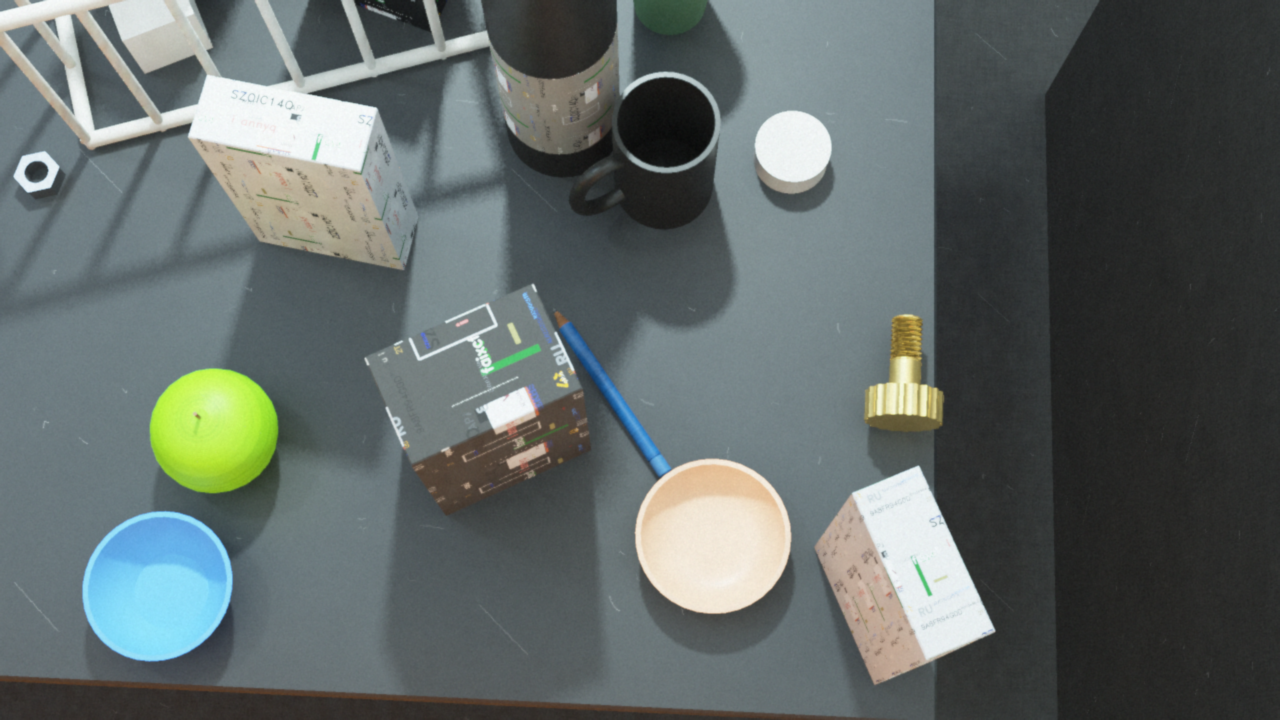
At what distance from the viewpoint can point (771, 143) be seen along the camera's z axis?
103.8cm

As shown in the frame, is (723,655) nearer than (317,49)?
Yes

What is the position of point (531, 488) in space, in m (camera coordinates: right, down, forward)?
(-0.068, 0.081, 1.000)

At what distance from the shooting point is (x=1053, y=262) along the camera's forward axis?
6.549 ft

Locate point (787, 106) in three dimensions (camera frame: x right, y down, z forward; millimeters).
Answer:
(99, -170, 1069)

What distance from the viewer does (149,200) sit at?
1.05m

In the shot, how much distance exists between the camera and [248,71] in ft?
3.53

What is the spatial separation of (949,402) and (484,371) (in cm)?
121.3

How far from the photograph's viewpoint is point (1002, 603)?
1910 millimetres

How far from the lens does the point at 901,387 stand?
0.97m

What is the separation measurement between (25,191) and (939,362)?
4.012 ft

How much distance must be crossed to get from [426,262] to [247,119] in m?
0.19

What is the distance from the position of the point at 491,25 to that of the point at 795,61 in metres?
0.27

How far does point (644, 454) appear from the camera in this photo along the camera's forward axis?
3.280 feet

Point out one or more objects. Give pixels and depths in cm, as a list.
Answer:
- nut [34,165]: 105.0 cm
- box [900,577]: 80.2 cm

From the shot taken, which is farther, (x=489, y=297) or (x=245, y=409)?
(x=489, y=297)

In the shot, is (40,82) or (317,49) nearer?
(40,82)

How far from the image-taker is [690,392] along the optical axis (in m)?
1.02
